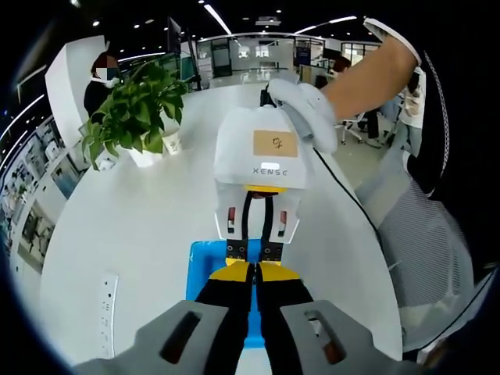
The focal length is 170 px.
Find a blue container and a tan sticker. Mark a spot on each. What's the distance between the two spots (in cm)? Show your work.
Blue container: at (207, 255), depth ≈ 27.3 cm
Tan sticker: at (269, 144), depth ≈ 9.3 cm
Gap across the image ≈ 17.3 cm
Depth gap = 27.3 − 9.3 = 18.0 cm
Distance = √(gap across the image² + depth gap²) = √(17.3² + 18.0²) = 25.0 cm
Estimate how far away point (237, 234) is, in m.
0.16
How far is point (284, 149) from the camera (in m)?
0.09
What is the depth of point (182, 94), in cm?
40.6
